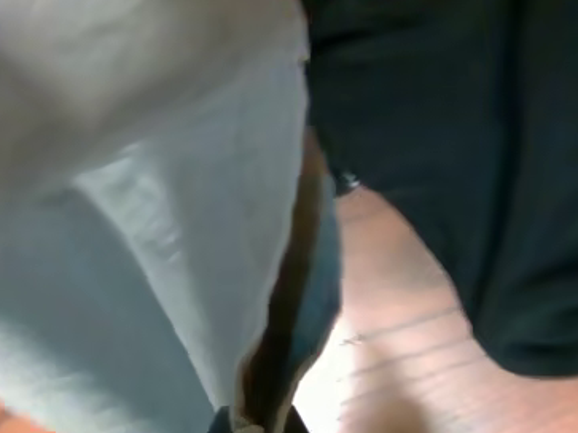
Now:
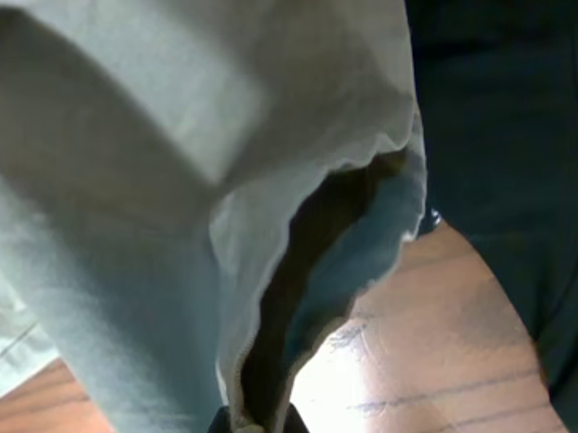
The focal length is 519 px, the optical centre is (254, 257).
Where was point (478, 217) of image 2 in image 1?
[386, 177]
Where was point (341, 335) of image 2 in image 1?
hidden
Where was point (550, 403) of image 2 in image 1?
[472, 335]
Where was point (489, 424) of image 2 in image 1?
[424, 357]
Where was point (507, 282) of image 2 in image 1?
[421, 232]
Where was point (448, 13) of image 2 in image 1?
[336, 12]
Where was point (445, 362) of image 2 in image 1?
[379, 305]
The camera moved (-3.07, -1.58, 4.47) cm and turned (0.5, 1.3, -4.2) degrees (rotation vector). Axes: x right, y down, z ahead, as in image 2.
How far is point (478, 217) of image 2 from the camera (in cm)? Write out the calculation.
Match in image 1: (386, 177)
Lens distortion: small
Corrected for the turn = (386, 177) rotated by (-0.5, -1.3, 4.2) degrees = (379, 191)
Shift in x = 379 - 478 = -99 px
Pixels from centre = 379 - 254 = 125 px
Depth = (focal length * move right - pixels from centre * move ahead) / shift = (519 * (-3.07) - 125 * 4.47) / (-99) = (-1593.33 - 558.75) / (-99) = -2152.08 / (-99) = 21.7 cm
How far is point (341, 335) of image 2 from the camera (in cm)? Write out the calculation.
Match in image 1: hidden, so can't triangulate
Depth by eye ~ 24.7 cm
